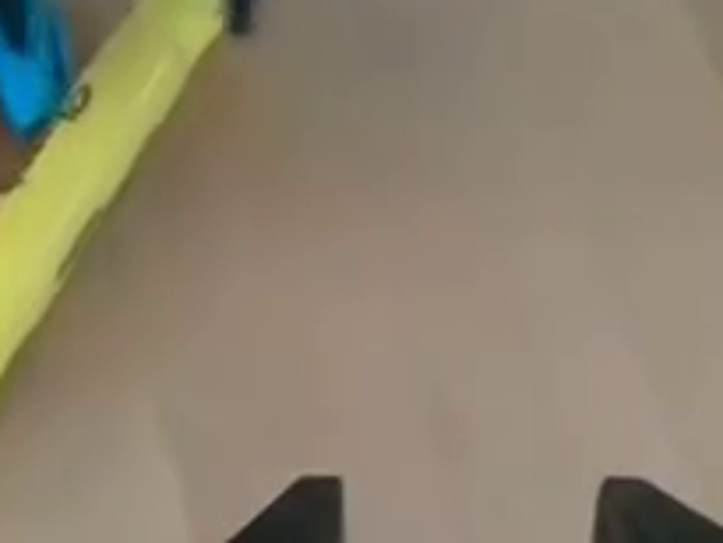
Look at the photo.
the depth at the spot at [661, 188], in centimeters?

24.4 cm

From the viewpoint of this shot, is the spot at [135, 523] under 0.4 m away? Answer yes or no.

yes

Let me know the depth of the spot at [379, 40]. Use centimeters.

24.5 cm

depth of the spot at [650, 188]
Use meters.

0.243 m

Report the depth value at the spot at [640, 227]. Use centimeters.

23.8 cm

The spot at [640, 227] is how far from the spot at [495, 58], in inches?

1.9 in

